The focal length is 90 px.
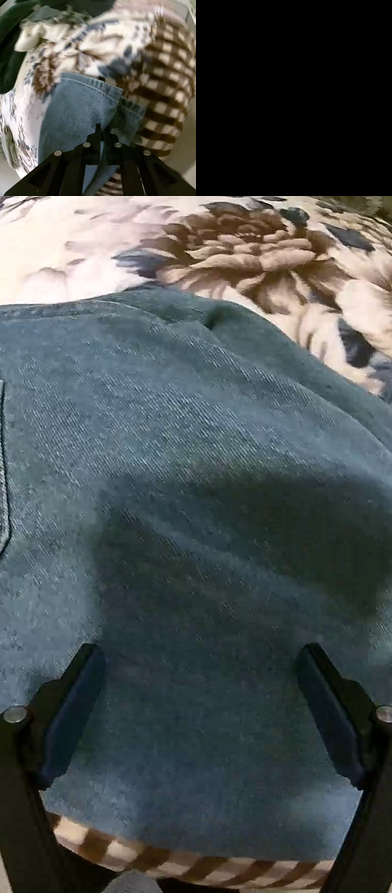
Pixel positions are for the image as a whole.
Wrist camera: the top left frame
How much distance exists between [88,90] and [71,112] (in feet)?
0.159

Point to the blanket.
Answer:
[72,45]

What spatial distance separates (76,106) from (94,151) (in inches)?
3.66

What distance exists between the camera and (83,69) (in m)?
0.180

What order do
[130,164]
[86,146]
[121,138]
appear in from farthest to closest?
[121,138] → [86,146] → [130,164]

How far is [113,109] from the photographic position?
0.122m

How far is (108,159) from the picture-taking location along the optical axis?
6.1 centimetres

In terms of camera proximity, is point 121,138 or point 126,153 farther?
point 121,138

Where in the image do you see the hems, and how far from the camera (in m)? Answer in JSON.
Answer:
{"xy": [102, 87], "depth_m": 0.135}

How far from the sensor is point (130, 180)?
0.113 ft

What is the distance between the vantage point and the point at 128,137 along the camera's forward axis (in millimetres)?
111

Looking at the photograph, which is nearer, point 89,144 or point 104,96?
point 89,144

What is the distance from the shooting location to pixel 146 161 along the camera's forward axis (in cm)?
4.9

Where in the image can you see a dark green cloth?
(5,52)

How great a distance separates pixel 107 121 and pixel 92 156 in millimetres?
59

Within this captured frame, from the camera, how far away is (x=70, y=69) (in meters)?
0.195

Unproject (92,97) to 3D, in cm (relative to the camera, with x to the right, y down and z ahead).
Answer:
(-0.9, -0.1, 14.1)

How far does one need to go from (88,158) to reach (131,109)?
8.3 cm

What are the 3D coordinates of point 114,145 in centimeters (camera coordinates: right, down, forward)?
(1.5, 4.2, 7.3)

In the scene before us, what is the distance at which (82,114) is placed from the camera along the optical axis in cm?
14.1
